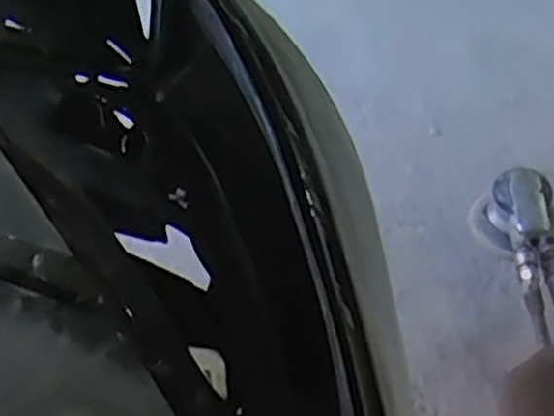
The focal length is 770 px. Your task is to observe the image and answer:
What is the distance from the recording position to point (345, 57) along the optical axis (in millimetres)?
1205

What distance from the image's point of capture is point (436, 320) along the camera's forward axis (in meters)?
0.955

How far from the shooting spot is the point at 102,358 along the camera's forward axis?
26.5 cm

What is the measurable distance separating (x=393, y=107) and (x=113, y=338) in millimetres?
922

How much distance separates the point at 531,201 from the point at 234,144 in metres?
0.631

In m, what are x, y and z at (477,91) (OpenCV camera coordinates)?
(0.298, -0.174, 1.159)

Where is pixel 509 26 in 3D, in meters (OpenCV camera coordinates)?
(0.365, -0.285, 1.225)

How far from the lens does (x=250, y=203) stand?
0.391 meters

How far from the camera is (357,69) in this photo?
119.1cm

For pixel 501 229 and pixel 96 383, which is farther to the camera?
pixel 501 229

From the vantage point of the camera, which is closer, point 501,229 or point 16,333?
point 16,333

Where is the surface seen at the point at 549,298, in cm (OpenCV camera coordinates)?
(31.5, 10.4, 89.9)

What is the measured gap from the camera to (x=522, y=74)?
1.192 metres

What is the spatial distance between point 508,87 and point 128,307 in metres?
0.991

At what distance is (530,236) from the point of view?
928mm

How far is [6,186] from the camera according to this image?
28.0 centimetres

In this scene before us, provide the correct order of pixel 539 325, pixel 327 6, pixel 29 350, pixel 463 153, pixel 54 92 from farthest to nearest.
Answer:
1. pixel 327 6
2. pixel 463 153
3. pixel 539 325
4. pixel 54 92
5. pixel 29 350

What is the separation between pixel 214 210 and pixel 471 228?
0.699 meters

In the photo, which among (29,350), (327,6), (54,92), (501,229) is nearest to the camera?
(29,350)

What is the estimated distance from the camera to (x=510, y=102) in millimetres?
1153

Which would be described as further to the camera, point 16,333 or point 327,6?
point 327,6

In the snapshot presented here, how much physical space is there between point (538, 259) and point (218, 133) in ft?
2.104

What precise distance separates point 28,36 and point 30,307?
143mm
